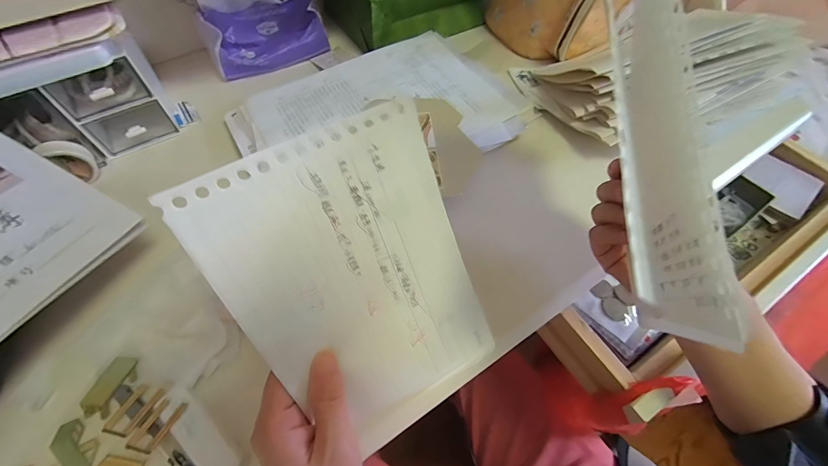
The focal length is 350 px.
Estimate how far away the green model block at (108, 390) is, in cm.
26.3
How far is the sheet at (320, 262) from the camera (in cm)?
20.7
